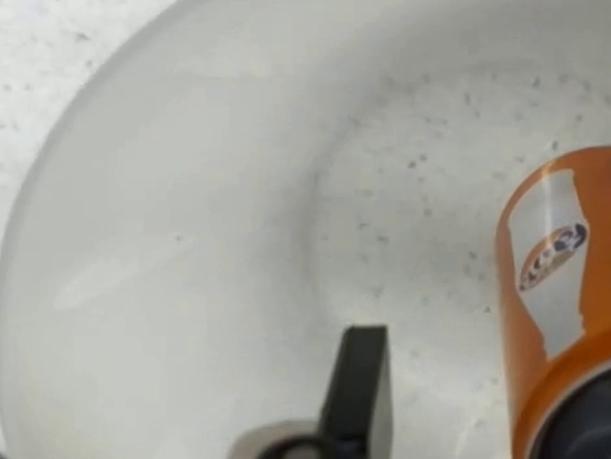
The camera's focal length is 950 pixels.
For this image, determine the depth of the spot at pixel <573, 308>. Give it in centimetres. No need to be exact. It's 17 centimetres away.
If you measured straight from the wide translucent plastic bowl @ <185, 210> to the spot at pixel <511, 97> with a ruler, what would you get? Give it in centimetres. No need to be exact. Somewhere around 9 centimetres.
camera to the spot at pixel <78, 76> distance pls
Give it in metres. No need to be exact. About 0.26 metres from the camera.
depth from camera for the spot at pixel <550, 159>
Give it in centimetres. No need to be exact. It's roughly 25 centimetres from the lens.
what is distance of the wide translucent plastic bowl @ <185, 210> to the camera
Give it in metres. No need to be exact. Around 0.24 metres.
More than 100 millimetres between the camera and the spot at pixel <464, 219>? yes
